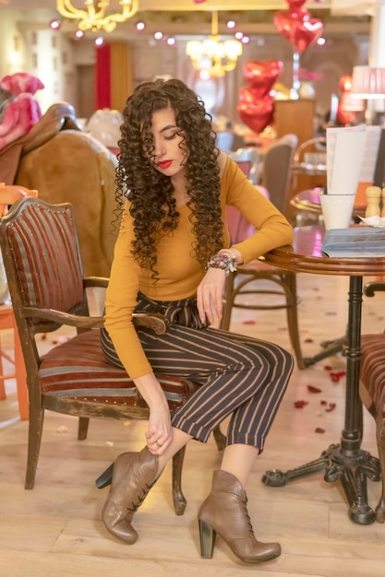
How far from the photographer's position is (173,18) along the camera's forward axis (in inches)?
500

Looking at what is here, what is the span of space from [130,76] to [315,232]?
1407cm

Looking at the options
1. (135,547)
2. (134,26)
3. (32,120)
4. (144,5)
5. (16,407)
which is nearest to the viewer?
(135,547)

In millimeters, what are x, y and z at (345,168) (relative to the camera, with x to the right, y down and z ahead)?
(447, -351, 2223)

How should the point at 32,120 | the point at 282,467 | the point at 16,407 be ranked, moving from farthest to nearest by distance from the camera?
the point at 32,120 → the point at 16,407 → the point at 282,467

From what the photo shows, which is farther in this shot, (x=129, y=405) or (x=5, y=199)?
(x=5, y=199)

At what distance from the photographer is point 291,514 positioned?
2.22 metres

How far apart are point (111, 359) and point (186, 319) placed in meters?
0.24

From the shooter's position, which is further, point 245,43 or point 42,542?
point 245,43

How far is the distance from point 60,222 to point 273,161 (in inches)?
168

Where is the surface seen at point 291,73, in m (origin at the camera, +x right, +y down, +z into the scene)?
(1.96, -4.27, 15.11)

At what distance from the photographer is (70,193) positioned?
403 centimetres

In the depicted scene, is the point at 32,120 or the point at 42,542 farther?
the point at 32,120

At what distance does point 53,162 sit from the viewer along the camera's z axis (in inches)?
158

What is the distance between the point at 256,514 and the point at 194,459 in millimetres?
423

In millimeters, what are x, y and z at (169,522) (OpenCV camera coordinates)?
(-66, 670, 2182)

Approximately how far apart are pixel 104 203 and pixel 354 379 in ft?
6.94

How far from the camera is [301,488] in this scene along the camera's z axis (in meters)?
2.39

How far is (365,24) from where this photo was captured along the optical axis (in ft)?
42.5

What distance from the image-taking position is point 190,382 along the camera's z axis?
2100 mm

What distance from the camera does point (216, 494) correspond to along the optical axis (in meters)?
1.92

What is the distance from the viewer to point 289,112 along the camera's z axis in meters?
8.48

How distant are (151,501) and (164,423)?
47 cm
